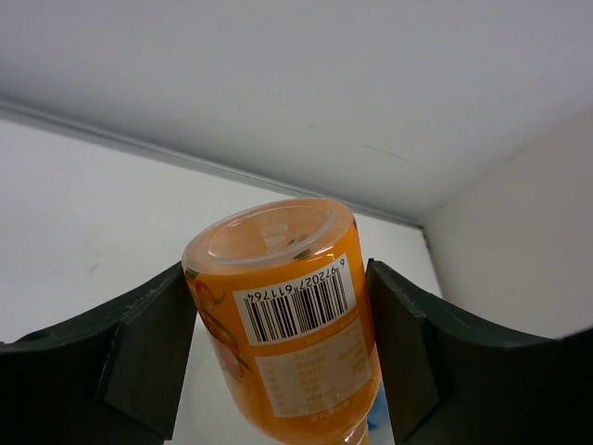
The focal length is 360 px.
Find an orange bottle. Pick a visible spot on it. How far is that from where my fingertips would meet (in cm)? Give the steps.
Where the fingertips would meet: pixel (283, 268), depth ≈ 14.9 cm
Orange bottle: pixel (274, 273), depth ≈ 9.8 cm
Forward = object depth − fingertip depth = 9.8 − 14.9 = -5.1 cm
Right of the fingertips ≈ 0.0 cm
Down from the fingertips ≈ -0.5 cm
Distance = √(forward² + right² + down²) = √((-5.1)² + 0.0² + (-0.5)²) = 5.1 cm
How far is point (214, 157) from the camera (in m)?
0.731
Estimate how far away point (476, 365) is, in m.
0.059
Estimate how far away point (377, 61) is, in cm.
59.5
